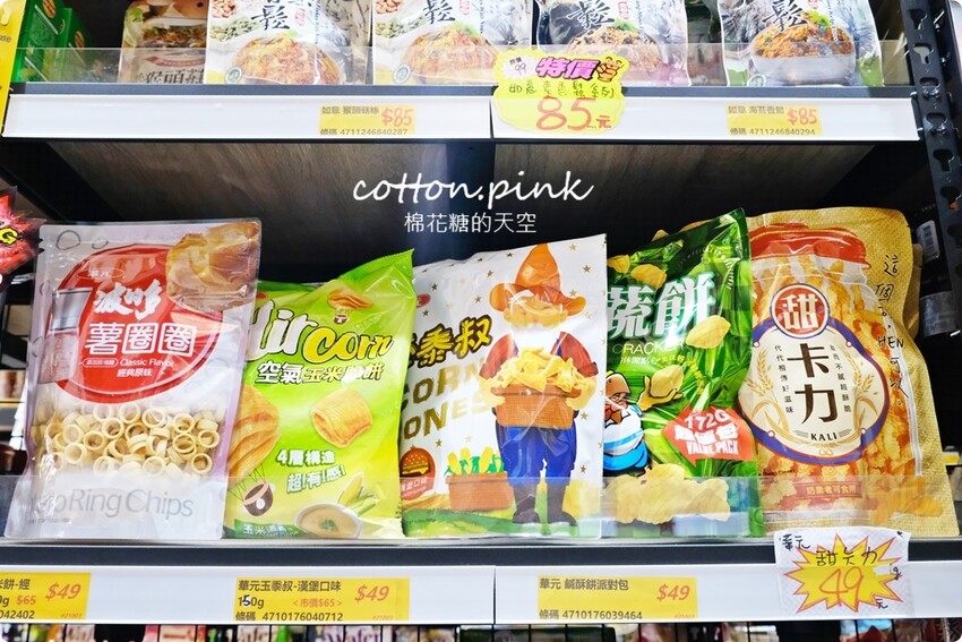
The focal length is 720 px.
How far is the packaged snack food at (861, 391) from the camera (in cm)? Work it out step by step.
Opposite edges: (807, 210), (857, 524)
Actual size ≈ 30.5 cm
Size in pixels = √((857 - 807)² + (524 - 210)²) = 318 px
Distance = focal length · actual size / size in pixels = 720 · 30.5 / 318 = 69.1 cm
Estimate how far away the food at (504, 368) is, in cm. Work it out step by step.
Opposite edges: (509, 249), (509, 536)
Actual size ≈ 27.0 cm
Size in pixels = 536 - 249 = 287 px
Distance = focal length · actual size / size in pixels = 720 · 27.0 / 287 = 67.7 cm
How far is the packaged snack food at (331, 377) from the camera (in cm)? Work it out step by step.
Opposite edges: (373, 259), (355, 539)
Actual size ≈ 26.0 cm
Size in pixels = √((373 - 355)² + (539 - 259)²) = 281 px
Distance = focal length · actual size / size in pixels = 720 · 26.0 / 281 = 66.6 cm
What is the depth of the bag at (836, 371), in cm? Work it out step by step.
Opposite edges: (809, 210), (856, 524)
Actual size ≈ 30.4 cm
Size in pixels = √((856 - 809)² + (524 - 210)²) = 317 px
Distance = focal length · actual size / size in pixels = 720 · 30.4 / 317 = 69.0 cm
